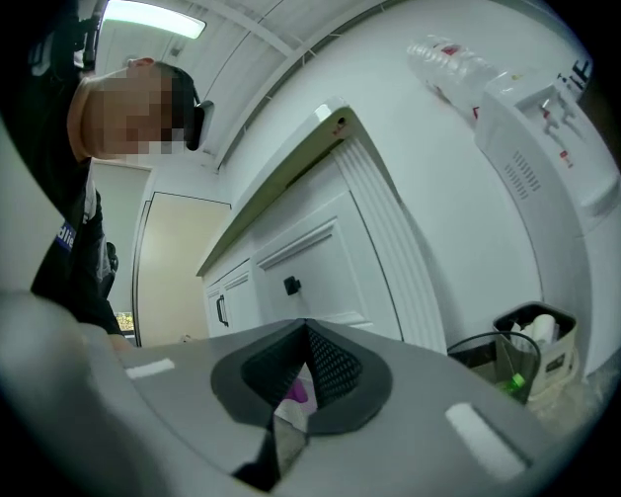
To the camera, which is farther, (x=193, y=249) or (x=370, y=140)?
(x=193, y=249)

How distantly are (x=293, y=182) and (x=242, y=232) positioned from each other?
0.779ft

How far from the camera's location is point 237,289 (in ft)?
1.44

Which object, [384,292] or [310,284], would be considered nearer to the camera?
[384,292]

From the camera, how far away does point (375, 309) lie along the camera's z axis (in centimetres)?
17.5

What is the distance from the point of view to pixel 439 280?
0.44 meters

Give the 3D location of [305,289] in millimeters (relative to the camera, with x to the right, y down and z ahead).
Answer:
(-9, 71, 255)

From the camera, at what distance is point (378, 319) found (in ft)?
0.56

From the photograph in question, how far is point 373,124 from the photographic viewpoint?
61.9 centimetres

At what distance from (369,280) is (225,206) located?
6.346ft

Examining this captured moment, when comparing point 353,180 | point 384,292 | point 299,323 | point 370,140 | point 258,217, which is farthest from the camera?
point 258,217

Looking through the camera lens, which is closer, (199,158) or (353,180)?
(353,180)

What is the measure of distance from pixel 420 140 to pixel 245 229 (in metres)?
0.80

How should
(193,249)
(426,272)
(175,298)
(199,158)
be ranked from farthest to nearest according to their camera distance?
(199,158) > (193,249) > (175,298) > (426,272)

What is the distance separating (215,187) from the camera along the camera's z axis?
1894 mm

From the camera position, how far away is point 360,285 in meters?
0.19

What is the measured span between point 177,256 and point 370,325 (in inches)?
57.76

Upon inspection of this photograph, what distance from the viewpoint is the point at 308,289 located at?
9.90 inches

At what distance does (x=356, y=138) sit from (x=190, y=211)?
5.632 feet

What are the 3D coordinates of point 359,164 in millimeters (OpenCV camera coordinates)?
(75, -127, 202)

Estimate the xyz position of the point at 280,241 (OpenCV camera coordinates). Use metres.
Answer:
(-0.059, -0.014, 0.292)

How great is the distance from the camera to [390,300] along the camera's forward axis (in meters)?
0.17

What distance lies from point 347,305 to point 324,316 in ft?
0.16
